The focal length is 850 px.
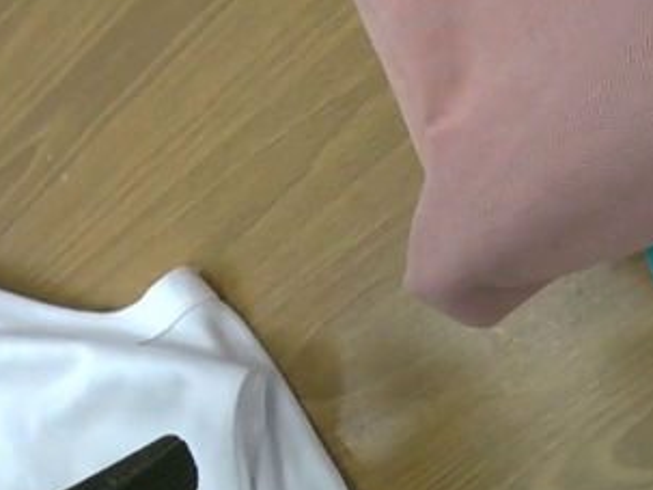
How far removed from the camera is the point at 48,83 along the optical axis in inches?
14.13

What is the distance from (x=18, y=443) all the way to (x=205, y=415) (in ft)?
0.295

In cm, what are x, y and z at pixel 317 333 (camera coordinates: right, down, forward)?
(-0.2, 3.0, 28.6)

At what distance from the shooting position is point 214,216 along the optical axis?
1.021ft

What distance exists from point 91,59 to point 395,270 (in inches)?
6.01

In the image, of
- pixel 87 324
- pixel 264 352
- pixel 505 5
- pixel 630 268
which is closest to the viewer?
pixel 505 5

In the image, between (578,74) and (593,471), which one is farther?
(593,471)

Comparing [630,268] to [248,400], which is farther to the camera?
[248,400]

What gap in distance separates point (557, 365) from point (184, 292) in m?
0.133

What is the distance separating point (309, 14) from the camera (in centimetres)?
28.7

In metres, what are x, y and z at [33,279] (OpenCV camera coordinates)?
(-0.118, 0.015, 0.367)

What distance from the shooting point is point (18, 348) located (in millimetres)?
327

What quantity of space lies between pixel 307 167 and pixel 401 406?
8.5 centimetres

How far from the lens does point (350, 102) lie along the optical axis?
0.278 metres

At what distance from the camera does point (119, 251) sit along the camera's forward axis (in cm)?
33.9

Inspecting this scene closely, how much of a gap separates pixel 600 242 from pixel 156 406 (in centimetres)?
19.0

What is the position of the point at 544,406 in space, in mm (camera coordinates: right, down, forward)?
(64, 47, 240)

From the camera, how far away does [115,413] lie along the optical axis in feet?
1.012

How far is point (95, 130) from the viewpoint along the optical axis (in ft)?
1.129

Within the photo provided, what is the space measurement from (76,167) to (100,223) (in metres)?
0.025

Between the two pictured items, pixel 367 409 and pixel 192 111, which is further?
pixel 192 111

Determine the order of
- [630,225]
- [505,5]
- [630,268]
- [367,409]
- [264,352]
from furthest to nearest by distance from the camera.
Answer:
[264,352] → [367,409] → [630,268] → [505,5] → [630,225]

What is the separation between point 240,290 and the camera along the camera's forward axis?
305 millimetres
